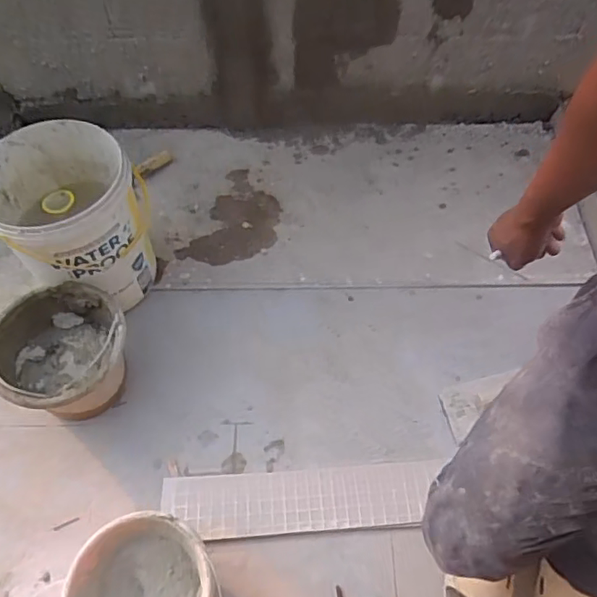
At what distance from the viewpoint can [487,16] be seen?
1.42 meters

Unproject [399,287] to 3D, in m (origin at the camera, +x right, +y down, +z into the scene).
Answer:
(0.257, -0.027, 1.430)

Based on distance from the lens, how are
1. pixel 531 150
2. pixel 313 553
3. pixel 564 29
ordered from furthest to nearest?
pixel 531 150, pixel 564 29, pixel 313 553

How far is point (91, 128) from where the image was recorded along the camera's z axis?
121.0 cm

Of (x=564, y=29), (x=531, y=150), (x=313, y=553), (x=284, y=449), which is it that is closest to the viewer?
(x=313, y=553)

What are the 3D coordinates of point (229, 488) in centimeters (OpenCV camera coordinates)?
(-13.8, 38.0, 112.9)

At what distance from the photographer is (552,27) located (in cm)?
139.2

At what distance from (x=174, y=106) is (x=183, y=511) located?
1147 mm

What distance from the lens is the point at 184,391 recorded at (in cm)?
126.3

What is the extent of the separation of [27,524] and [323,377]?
0.68 m

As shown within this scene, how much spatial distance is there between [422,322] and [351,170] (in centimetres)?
51.9

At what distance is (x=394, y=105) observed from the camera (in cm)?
163.1

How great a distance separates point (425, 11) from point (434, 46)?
0.318 feet

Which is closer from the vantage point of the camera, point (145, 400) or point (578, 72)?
point (145, 400)

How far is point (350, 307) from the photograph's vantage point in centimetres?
139.0

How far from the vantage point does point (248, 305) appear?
1.38 m

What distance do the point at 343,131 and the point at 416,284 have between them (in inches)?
22.58

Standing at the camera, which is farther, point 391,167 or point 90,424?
point 391,167

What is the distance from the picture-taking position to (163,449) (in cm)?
119.5

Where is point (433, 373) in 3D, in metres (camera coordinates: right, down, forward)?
(0.326, 0.181, 1.360)

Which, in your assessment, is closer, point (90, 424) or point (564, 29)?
point (90, 424)

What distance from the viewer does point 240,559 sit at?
1.08 m

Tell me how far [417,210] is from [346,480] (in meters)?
0.76
